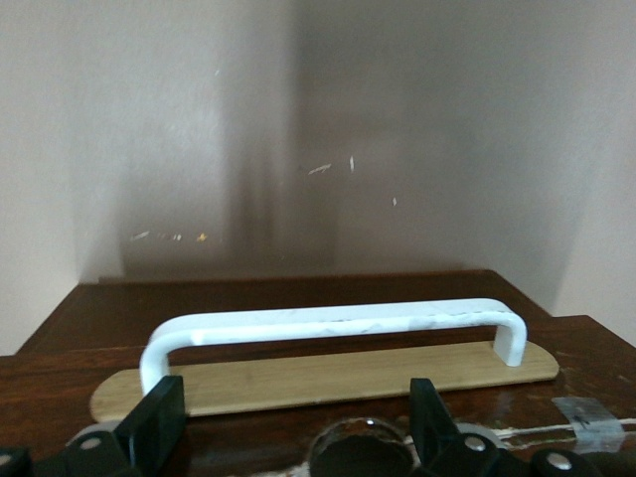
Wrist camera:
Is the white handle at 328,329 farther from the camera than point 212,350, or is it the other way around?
point 212,350

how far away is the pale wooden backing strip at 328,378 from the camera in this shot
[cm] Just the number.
18

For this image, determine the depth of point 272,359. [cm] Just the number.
19

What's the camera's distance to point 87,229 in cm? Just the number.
28

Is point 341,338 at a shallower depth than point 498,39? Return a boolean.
True

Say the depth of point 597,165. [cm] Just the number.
32

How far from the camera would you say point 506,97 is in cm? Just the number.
29

